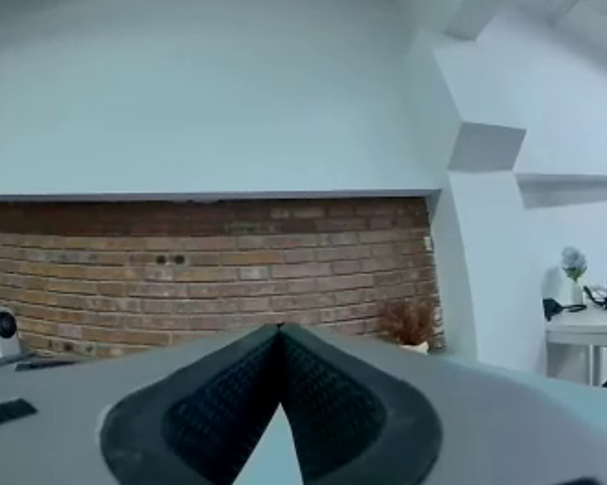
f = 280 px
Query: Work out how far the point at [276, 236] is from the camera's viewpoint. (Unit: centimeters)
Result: 109.9 centimeters
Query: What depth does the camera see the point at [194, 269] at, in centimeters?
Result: 101.8 centimeters
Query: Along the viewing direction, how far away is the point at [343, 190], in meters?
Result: 1.039 meters
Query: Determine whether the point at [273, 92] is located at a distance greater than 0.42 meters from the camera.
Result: Yes
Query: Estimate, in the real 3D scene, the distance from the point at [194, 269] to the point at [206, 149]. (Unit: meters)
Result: 0.457 meters
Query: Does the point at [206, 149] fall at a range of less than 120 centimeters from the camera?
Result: Yes
